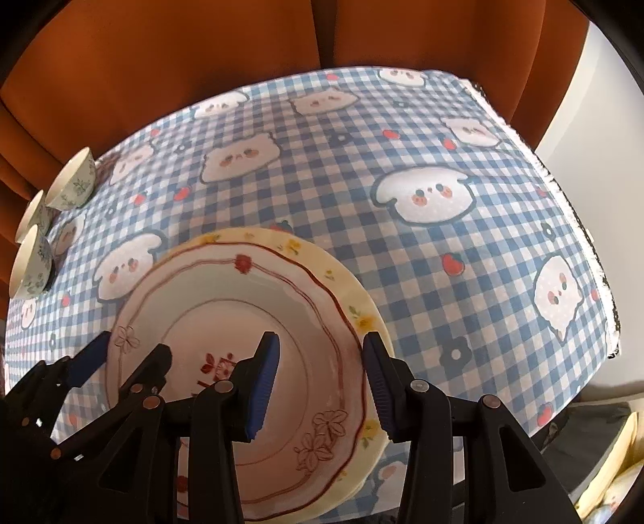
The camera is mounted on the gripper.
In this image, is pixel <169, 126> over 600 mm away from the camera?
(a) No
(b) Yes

a

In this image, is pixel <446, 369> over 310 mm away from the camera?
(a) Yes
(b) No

b

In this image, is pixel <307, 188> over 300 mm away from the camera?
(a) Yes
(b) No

b

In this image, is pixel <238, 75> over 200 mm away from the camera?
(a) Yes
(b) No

a

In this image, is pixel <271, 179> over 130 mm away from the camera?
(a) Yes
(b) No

a

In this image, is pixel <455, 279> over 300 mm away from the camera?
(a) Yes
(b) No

b

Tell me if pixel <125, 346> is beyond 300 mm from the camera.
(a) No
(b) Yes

a

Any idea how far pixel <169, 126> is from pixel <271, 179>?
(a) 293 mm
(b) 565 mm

a

